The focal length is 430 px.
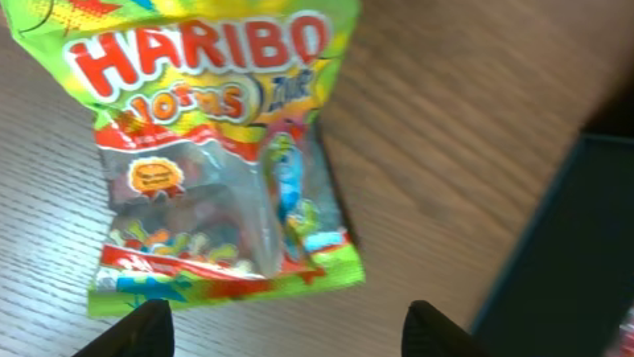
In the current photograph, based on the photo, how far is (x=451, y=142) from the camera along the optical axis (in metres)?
0.26

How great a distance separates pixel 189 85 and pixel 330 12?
0.221ft

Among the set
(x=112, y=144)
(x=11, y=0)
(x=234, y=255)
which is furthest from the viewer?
(x=234, y=255)

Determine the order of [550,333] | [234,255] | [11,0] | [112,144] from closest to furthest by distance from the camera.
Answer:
[11,0] < [112,144] < [234,255] < [550,333]

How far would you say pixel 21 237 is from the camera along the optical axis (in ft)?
0.68

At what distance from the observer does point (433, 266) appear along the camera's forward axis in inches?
10.94

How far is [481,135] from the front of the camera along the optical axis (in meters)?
0.27

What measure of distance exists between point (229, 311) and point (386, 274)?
3.85 inches

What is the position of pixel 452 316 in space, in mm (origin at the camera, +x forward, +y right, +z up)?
(291, 88, -91)

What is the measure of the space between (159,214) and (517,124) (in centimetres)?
21.5

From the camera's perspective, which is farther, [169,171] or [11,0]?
[169,171]

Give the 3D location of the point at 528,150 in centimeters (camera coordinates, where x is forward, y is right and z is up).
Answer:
(27.7, 13.2, 1.8)

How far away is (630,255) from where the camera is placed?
22.0 centimetres

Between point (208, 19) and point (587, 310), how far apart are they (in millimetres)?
224

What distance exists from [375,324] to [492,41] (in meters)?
0.18

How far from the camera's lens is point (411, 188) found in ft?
0.85

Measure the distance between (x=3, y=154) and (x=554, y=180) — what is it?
317 millimetres

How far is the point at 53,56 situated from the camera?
155mm

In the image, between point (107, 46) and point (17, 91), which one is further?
point (17, 91)

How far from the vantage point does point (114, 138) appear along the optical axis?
184 millimetres

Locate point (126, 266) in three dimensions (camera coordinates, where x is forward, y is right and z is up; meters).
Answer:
(0.202, -0.093, -0.043)

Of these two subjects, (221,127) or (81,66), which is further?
(221,127)

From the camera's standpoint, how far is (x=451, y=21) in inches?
9.58
